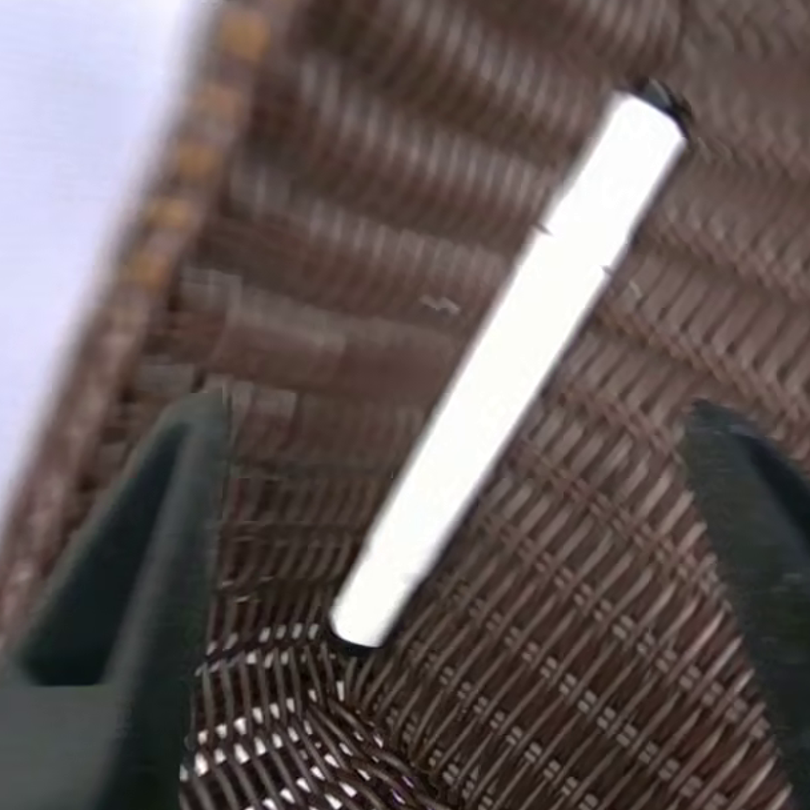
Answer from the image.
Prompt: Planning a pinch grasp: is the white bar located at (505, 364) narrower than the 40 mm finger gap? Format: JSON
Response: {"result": true}

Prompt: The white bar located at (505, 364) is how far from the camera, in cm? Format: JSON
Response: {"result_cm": 20.3}

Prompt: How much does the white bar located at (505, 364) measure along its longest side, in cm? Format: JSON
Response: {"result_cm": 15.4}

